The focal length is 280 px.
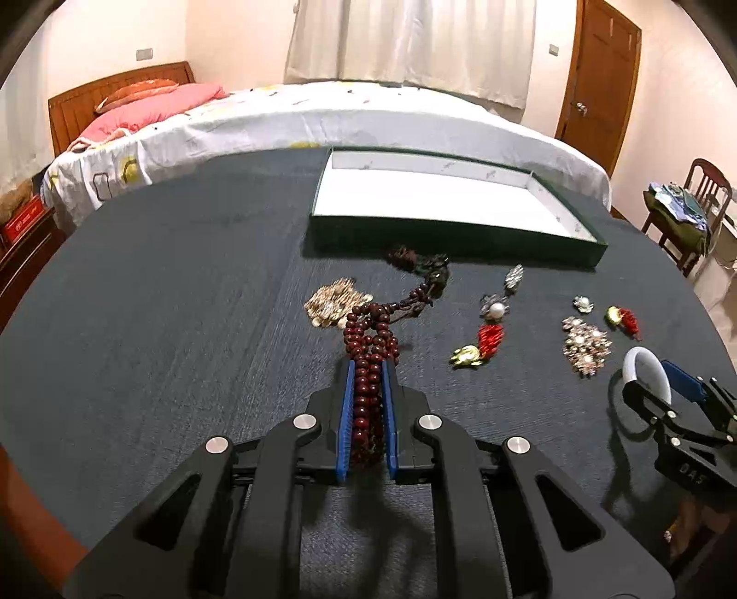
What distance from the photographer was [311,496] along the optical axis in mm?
109

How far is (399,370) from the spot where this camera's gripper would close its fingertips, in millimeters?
39

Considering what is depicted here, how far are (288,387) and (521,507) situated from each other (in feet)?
0.440

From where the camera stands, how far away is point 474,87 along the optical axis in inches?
55.53

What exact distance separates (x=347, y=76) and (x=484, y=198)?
1.706 meters

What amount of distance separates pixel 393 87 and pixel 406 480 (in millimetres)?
2017

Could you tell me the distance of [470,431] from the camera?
137mm

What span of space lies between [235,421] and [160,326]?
102 millimetres

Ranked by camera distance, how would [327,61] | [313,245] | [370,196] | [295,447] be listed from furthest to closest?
[327,61] → [370,196] → [313,245] → [295,447]

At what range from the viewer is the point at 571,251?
0.245 m

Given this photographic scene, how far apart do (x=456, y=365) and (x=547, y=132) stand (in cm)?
240.8

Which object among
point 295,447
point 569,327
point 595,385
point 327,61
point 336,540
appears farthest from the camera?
point 327,61

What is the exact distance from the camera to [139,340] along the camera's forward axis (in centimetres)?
15.9

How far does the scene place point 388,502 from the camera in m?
0.110

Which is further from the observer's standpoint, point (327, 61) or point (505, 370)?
point (327, 61)

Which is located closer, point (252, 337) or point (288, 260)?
point (252, 337)

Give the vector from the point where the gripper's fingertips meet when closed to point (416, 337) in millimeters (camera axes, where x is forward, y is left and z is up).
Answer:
(52, -31, 9)

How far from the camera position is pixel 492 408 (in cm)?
14.8

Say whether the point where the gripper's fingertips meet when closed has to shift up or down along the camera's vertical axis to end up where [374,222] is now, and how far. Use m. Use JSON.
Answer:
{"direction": "up", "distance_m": 0.094}

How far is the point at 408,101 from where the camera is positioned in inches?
27.14

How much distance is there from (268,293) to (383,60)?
189.7 cm

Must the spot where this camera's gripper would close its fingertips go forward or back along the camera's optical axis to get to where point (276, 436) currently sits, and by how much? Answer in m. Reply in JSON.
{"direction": "back", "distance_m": 0.063}

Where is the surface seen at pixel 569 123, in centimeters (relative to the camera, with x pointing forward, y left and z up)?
(149.3, -157.1, 136.6)

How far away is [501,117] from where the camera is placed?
160.1cm

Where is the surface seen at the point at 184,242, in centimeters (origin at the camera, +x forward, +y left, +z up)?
(24.4, 19.0, 5.6)

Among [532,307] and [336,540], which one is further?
[532,307]

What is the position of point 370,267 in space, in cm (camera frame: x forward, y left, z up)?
(23.0, -0.1, 2.5)
